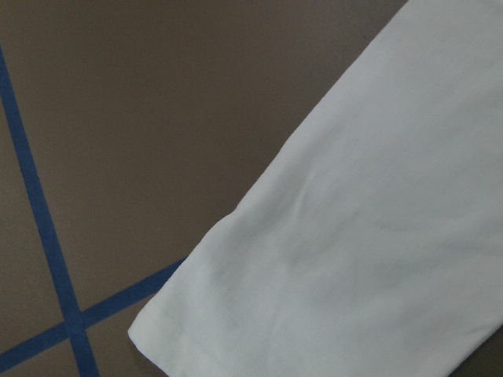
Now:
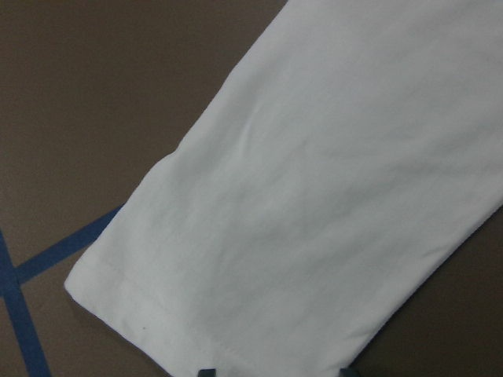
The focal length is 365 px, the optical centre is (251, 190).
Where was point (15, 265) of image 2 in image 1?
[81, 310]
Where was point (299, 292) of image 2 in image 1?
[348, 359]
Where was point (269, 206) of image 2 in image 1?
[321, 273]
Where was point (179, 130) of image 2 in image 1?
[238, 191]
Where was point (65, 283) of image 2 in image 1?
[129, 331]
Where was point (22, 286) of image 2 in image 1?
[87, 330]
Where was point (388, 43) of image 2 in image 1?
[438, 121]
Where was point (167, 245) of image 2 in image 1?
[224, 302]
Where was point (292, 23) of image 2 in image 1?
[347, 94]
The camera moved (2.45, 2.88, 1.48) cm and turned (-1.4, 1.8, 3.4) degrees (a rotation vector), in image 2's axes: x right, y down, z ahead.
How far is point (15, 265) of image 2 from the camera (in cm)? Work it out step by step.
In image 1: (81, 310)
Lens distortion: small
Without the rotation = (81, 310) rotated by (1.4, -1.8, -3.4) degrees = (76, 312)
Disparity in x = 76 − 15 = 61 px
Pixels from centre = 76 − 251 = -175 px
Depth = (focal length × move right − pixels from centre × move ahead) / disparity = (365 × 2.45 − (-175) × 1.48) / 61 = (894.25 − (-259)) / 61 = 1153.25 / 61 = 18.9 cm
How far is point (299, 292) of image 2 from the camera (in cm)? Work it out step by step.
In image 1: (348, 359)
Lens distortion: small
Without the rotation = (348, 359) rotated by (1.4, -1.8, -3.4) degrees = (344, 341)
Disparity in y = 341 − 292 = 49 px
Pixels from centre = 341 − 190 = 151 px
Depth = (focal length × move down − pixels from centre × move ahead) / disparity = (365 × 2.88 − 151 × 1.48) / 49 = (1051.2 − 223.48) / 49 = 827.72 / 49 = 16.9 cm
